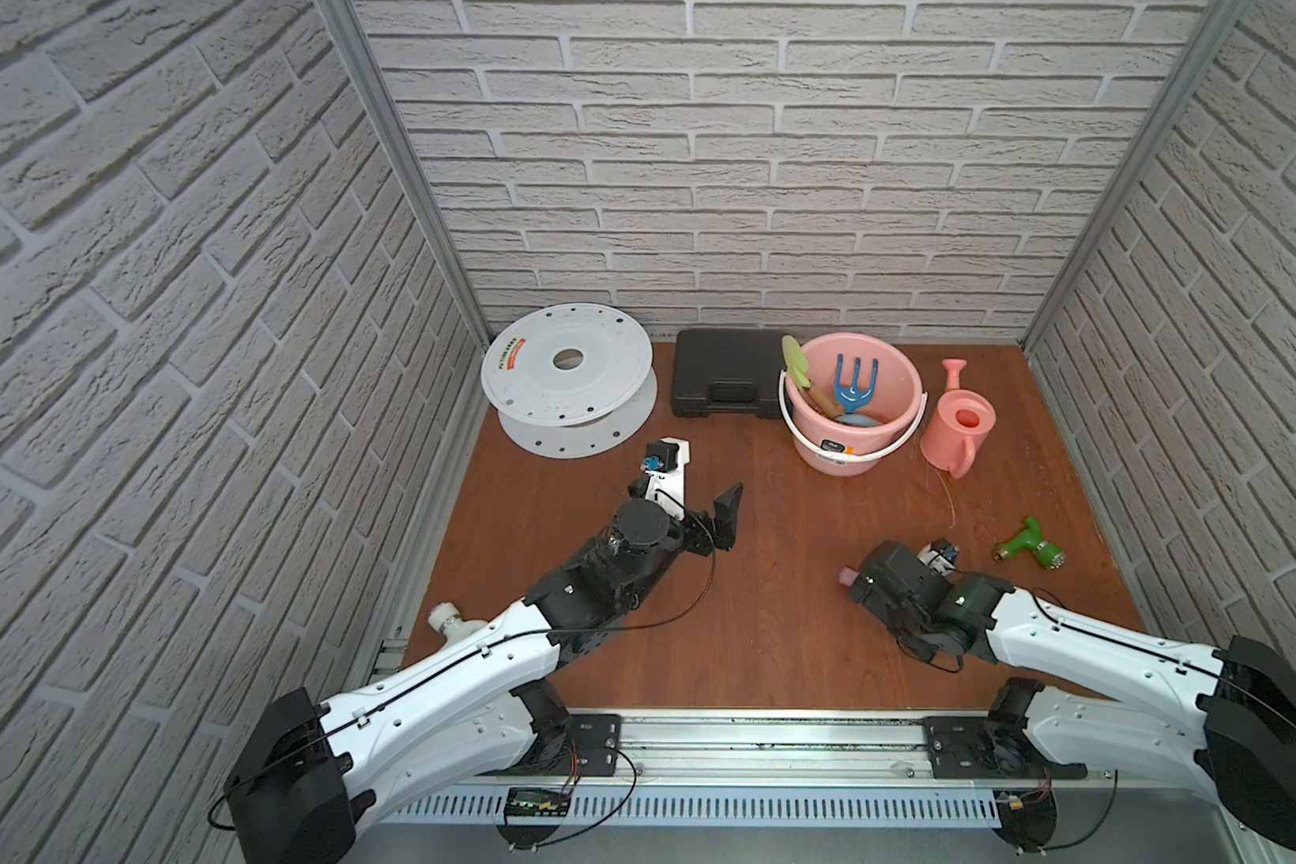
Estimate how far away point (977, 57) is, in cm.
83.2
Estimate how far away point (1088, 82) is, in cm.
85.7
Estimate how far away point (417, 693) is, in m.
0.465
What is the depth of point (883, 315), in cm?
121.5
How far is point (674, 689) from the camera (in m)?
0.807
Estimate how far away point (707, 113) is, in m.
0.895
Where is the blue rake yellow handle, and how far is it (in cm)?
(854, 397), 100.6 cm
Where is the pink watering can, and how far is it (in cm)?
(958, 421), 95.1 cm
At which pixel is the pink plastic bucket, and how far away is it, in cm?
(863, 394), 101.0 cm
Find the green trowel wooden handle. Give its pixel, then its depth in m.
(793, 356), 0.947 m
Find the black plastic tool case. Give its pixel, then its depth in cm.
(713, 375), 107.6 cm
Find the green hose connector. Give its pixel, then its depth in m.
(1030, 538), 0.929 m
